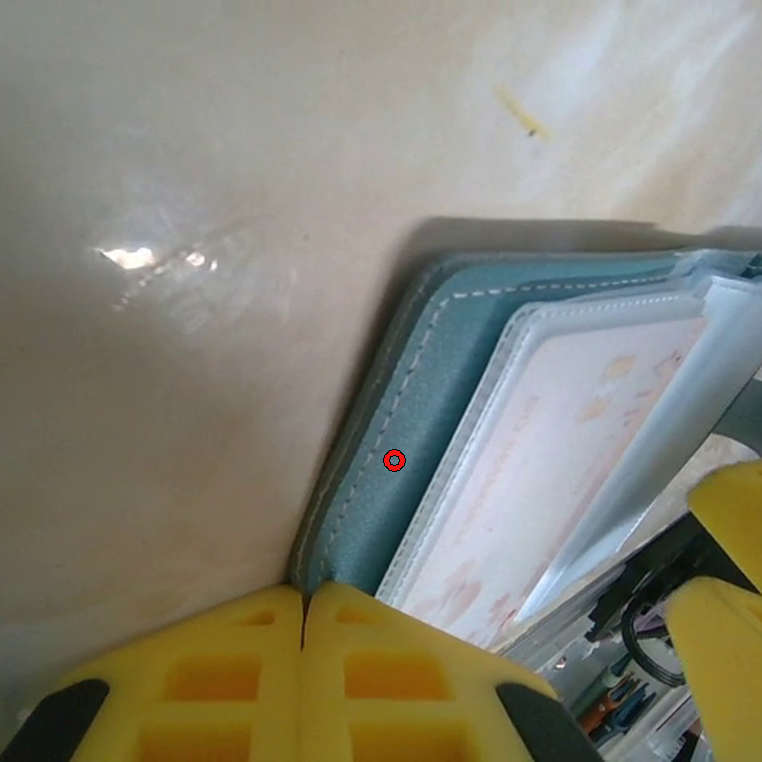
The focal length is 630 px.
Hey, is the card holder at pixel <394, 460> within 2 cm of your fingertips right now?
no
